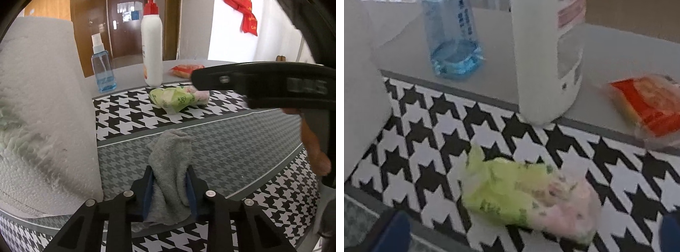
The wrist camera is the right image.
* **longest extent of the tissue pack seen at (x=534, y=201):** 8 cm.
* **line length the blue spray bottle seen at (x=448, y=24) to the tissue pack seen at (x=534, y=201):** 17 cm.
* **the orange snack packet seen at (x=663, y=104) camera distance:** 23 cm.
